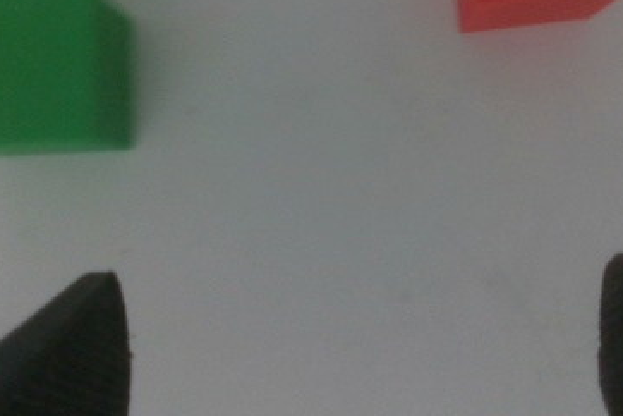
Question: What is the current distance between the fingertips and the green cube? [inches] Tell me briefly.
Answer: The fingertips are 6.5 inches from the green cube.

